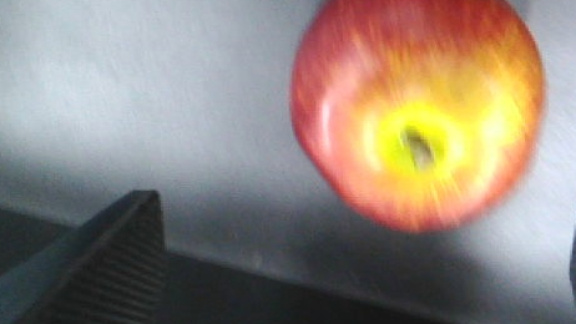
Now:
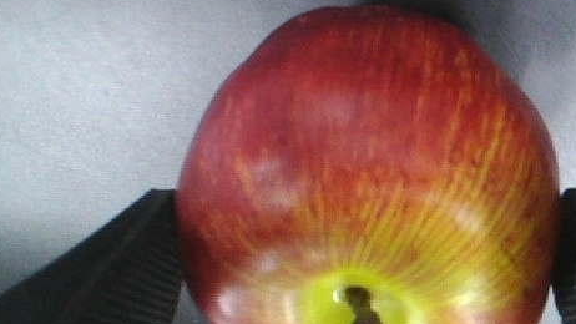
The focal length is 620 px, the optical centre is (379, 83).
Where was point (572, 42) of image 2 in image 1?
[546, 4]
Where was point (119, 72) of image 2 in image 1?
[204, 14]
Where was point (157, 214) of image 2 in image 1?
on the gripper
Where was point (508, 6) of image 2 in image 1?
out of view
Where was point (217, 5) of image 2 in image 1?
out of view
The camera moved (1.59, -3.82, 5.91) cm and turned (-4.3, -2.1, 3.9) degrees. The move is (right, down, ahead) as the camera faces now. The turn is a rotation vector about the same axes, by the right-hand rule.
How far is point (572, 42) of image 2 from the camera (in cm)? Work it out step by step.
Match in image 1: (546, 4)
Lens distortion: small
Without the rotation = (546, 4) rotated by (4.3, 2.1, -3.9) degrees = (565, -57)
Disparity in y = -57 - 42 = -99 px
Pixels from centre = -57 - 83 = -140 px
Depth = (focal length · move down - pixels from centre · move ahead) / disparity = (620 · (-3.82) - (-140) · 5.91) / (-99) = (-2368.4 - (-827.4)) / (-99) = -1541 / (-99) = 15.6 cm
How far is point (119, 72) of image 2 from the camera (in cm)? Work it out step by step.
Match in image 1: (204, 14)
Lens distortion: small
Without the rotation = (204, 14) rotated by (4.3, 2.1, -3.9) degrees = (221, -21)
Disparity in x = 221 - 119 = 102 px
Pixels from centre = 221 - 379 = -158 px
Depth = (focal length · move right - pixels from centre · move ahead) / disparity = (620 · 1.59 - (-158) · 5.91) / 102 = (985.8 - (-933.78)) / 102 = 1919.58 / 102 = 18.8 cm
